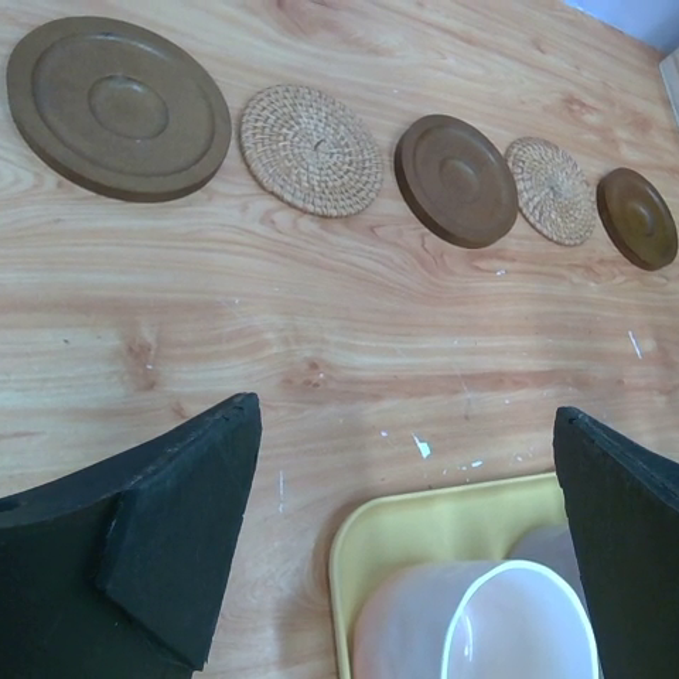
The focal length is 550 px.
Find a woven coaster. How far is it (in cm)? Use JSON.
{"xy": [309, 149], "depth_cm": 36.0}
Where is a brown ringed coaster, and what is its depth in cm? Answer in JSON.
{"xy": [635, 215], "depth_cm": 54.8}
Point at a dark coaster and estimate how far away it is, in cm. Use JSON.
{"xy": [113, 106], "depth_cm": 29.7}
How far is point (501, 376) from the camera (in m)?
0.40
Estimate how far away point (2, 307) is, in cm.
24.6
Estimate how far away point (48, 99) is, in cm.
27.7
